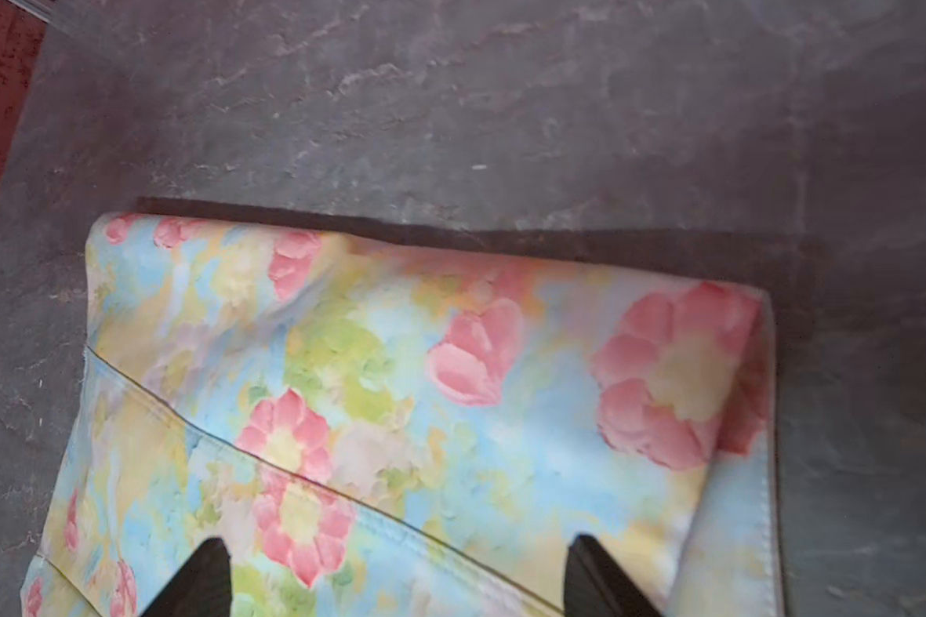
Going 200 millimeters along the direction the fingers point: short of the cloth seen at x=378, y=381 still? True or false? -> False.
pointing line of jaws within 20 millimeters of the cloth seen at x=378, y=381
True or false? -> False.
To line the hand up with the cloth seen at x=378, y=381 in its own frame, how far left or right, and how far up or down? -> 5 millimeters left, then 32 millimeters down.
